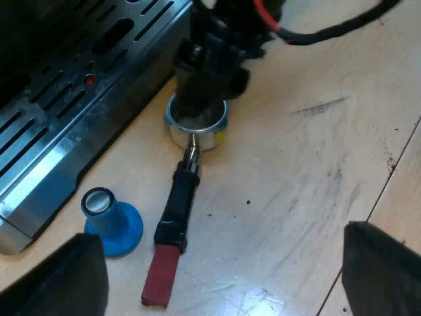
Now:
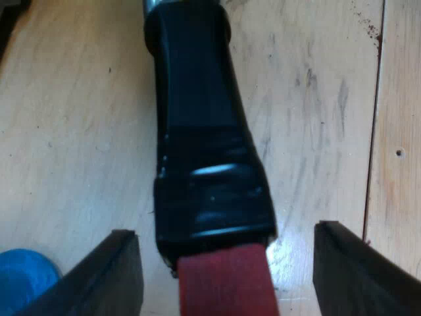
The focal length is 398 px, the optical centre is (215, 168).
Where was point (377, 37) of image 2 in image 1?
[392, 166]
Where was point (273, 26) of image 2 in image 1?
[327, 135]
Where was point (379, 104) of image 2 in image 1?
[376, 207]
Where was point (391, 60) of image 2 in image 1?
[395, 184]
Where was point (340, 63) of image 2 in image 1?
[361, 173]
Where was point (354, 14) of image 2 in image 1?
[382, 146]
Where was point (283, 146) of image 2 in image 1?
[304, 209]
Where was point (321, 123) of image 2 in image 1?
[334, 204]
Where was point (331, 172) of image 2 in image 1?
[329, 236]
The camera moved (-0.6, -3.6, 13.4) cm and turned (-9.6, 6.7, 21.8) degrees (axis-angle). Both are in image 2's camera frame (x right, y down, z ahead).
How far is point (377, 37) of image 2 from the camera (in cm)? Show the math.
Same point in image 1: (392, 166)
Lens distortion: small
Corrected for the turn = (392, 166) rotated by (9.6, -6.7, -21.8) degrees = (318, 45)
Parallax in x = 318 − 377 = -59 px
Pixels from centre = 318 − 215 = 103 px
Depth = (focal length × move right − pixels from centre × move ahead) / parallax = (398 × (-0.6) − 103 × 13.4) / (-59) = (-238.8 − 1380.2) / (-59) = -1619 / (-59) = 27.4 cm
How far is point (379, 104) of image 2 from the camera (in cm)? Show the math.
Same point in image 1: (376, 207)
Lens distortion: small
Corrected for the turn = (376, 207) rotated by (9.6, -6.7, -21.8) degrees = (317, 89)
Parallax in x = 317 − 379 = -62 px
Pixels from centre = 317 − 215 = 102 px
Depth = (focal length × move right − pixels from centre × move ahead) / parallax = (398 × (-0.6) − 102 × 13.4) / (-62) = (-238.8 − 1366.8) / (-62) = -1605.6 / (-62) = 25.9 cm
